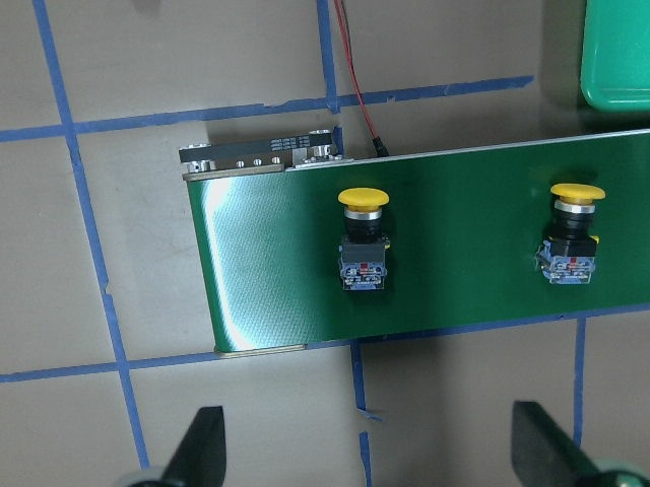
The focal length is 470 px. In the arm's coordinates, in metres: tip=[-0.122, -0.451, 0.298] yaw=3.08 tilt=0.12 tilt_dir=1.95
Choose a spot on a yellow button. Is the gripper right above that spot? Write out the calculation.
Yellow button: pixel (364, 200)
Going straight down, the gripper lands at: (330, 254)
Error right in the image ≈ 0.025 m
Error up in the image ≈ 0.047 m
Image right, in the arm's axes = (cos(yaw), sin(yaw)) = (cos(3.08), sin(3.08)) = (-0.998, 0.062)
Image up, in the arm's axes = (-sin(yaw), cos(yaw)) = (-0.062, -0.998)
Move = error right × image right + error up × image up = 0.025 × (-0.998, 0.062) + 0.047 × (-0.062, -0.998) = (-0.028, -0.045) m
Goal = tip + move = (-0.122, -0.451) + (-0.028, -0.045) = (-0.150, -0.496) m
Length of the move = √((-0.028)² + (-0.045)²) = 0.053 m
Lined up (within 0.02 m)? 0.053 ≥ 0.02, so no
